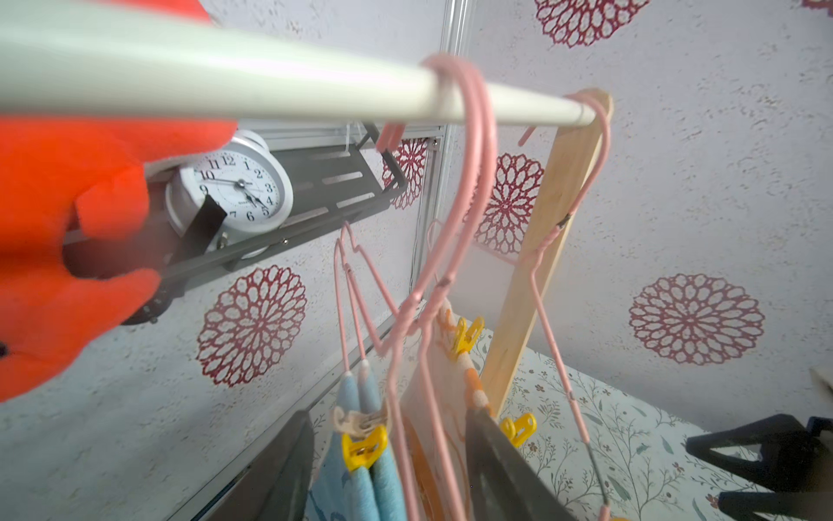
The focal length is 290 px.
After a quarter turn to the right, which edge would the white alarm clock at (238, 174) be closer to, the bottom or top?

top

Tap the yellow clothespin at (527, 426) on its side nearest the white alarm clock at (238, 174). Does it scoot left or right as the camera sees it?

right

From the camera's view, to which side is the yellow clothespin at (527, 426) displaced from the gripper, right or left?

right

